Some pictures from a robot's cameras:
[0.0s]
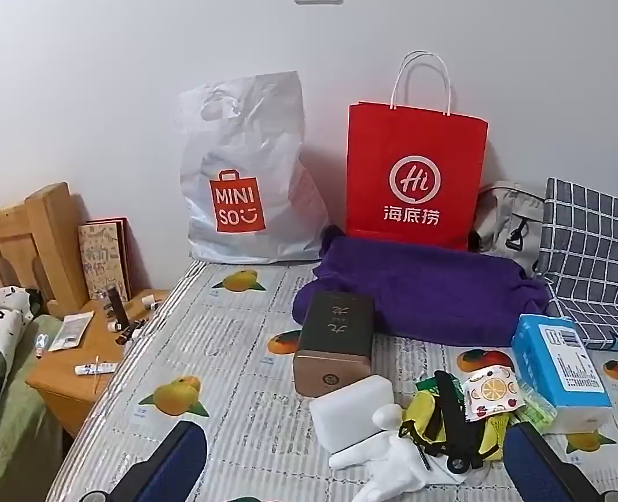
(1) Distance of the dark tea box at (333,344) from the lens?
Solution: About 0.358m.
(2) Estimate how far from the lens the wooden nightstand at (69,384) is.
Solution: About 0.587m.
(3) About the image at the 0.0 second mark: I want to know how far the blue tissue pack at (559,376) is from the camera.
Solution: About 0.303m.
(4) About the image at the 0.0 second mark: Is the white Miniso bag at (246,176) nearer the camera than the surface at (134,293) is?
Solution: Yes.
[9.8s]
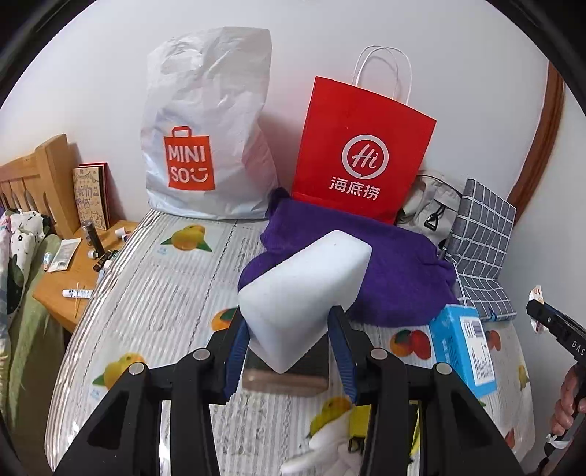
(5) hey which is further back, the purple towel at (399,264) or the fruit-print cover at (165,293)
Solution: The purple towel.
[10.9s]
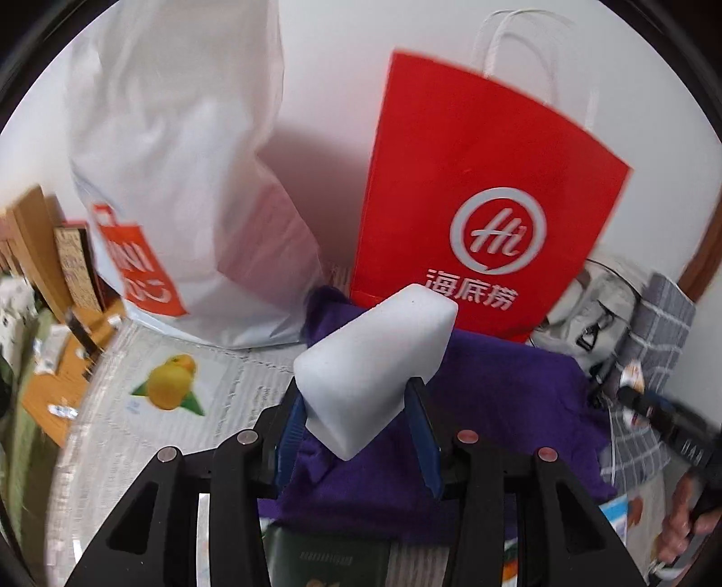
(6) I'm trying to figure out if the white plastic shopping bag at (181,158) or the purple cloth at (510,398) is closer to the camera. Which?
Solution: The white plastic shopping bag.
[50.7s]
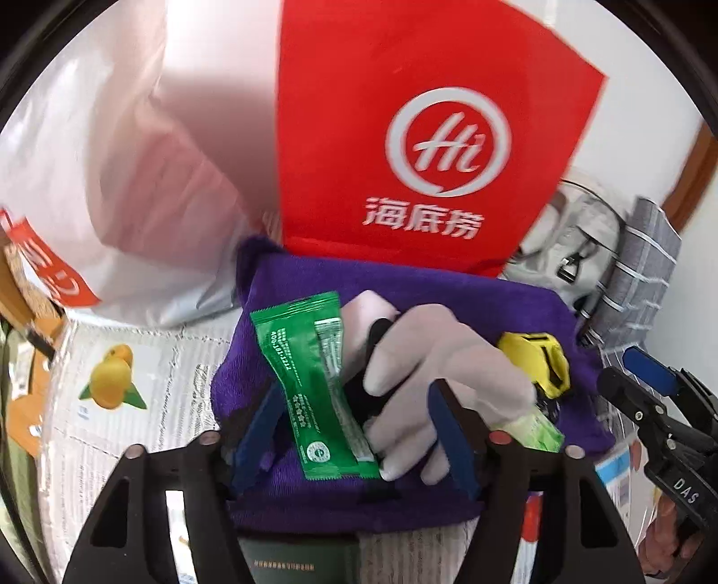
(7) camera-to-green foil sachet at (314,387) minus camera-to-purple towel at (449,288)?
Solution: About -0.093m.
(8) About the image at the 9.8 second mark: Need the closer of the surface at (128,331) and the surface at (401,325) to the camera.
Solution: The surface at (128,331).
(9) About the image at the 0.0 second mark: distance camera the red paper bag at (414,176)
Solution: About 0.565m.
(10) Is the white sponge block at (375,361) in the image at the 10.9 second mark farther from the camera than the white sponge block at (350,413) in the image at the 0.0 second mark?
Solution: No.
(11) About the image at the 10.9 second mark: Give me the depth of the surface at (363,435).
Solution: About 0.113m.
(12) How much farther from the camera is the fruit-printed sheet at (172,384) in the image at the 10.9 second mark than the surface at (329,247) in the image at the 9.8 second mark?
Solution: 0.099m.
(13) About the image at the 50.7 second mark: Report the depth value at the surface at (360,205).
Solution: About 0.194m.
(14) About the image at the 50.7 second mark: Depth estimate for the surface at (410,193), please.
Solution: About 0.183m.
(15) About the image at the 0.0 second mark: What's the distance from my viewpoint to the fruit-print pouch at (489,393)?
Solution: About 0.300m.
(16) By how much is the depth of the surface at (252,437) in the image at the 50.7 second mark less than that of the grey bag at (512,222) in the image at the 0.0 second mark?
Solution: 0.495m.
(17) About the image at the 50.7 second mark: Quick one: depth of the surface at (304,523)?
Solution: About 0.127m.
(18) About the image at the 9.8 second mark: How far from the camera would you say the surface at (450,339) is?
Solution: About 0.250m.
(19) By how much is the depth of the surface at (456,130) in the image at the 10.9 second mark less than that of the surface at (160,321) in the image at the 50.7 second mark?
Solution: 0.036m.
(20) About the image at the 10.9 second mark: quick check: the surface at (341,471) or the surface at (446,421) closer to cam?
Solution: The surface at (446,421).
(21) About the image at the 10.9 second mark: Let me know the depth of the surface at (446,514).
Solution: About 0.185m.
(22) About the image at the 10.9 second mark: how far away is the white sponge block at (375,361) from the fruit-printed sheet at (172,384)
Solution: About 0.231m.
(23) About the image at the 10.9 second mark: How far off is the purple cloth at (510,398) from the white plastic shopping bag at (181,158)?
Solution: About 0.359m.
